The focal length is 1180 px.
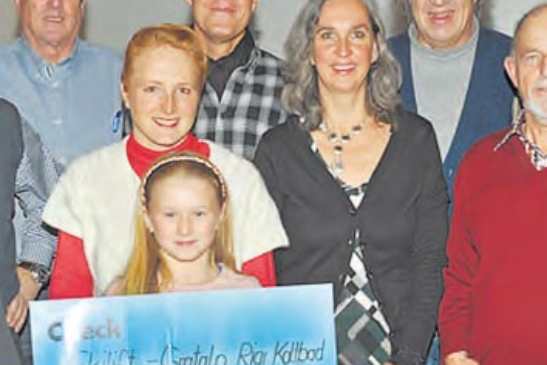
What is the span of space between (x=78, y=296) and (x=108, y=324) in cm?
19

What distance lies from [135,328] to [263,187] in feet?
1.47

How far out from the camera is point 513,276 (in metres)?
2.52

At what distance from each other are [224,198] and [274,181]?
24 centimetres

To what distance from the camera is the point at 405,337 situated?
2.71 m

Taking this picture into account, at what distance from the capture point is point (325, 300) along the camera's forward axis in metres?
2.57

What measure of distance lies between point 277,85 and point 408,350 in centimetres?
83

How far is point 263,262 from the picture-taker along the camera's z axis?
2.67 meters

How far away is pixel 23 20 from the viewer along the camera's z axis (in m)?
3.44

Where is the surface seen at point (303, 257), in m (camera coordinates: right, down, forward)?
(0.07, 0.18, 2.76)

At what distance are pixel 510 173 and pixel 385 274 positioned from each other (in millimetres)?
381

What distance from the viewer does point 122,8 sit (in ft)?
23.0

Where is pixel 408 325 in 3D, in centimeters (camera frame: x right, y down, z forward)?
(31, 33, 272)

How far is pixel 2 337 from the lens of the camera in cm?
247

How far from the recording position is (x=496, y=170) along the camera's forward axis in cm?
262

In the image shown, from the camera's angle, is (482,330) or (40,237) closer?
(482,330)

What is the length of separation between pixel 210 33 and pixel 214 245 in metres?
0.76

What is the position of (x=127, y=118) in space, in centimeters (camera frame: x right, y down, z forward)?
(-37, -16, 306)

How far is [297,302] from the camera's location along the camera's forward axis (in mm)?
2554

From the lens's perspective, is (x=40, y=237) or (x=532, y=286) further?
(x=40, y=237)
